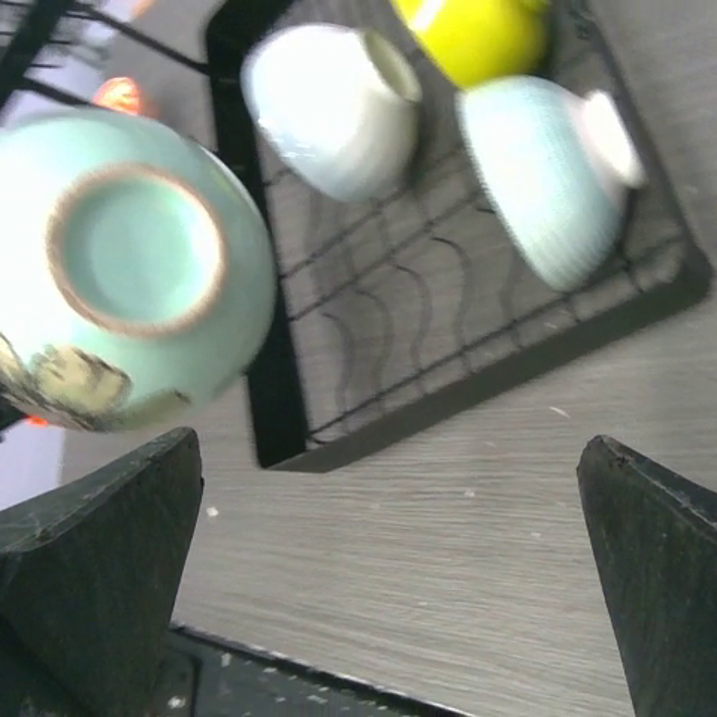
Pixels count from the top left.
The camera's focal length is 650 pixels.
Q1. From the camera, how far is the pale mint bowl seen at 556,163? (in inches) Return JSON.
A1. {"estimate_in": 10.9}

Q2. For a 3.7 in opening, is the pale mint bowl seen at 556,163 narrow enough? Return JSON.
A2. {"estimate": true}

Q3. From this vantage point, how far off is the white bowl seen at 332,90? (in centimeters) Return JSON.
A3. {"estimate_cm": 37.0}

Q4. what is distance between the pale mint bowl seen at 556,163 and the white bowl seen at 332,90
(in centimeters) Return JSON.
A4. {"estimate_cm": 15.9}

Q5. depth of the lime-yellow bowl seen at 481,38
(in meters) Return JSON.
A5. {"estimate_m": 0.333}

